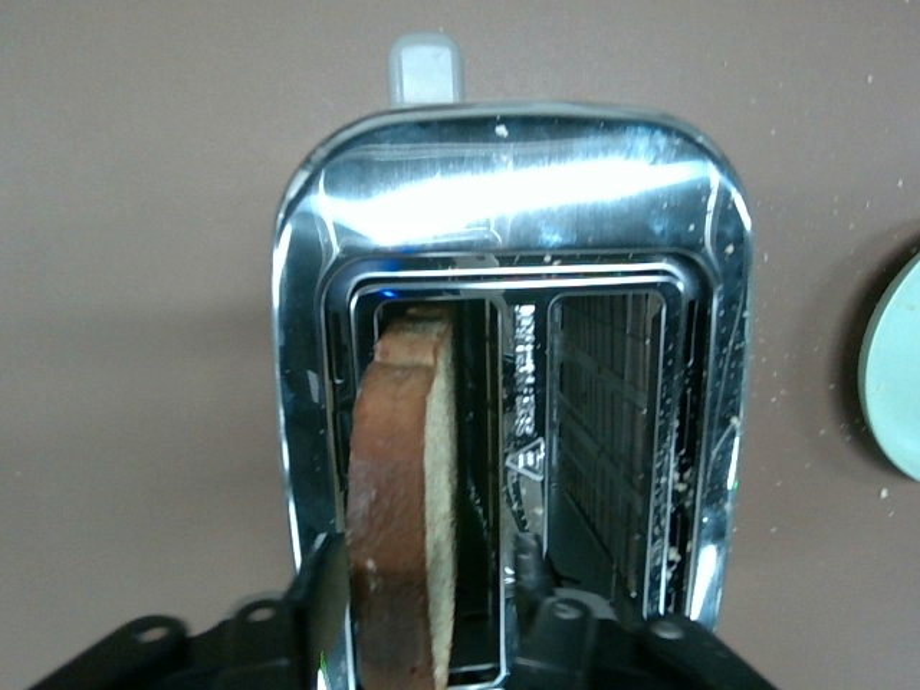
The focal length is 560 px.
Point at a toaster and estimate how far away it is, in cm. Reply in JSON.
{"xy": [580, 233], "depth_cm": 16.1}
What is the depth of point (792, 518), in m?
0.41
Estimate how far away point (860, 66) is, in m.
0.34
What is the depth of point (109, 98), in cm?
29.9
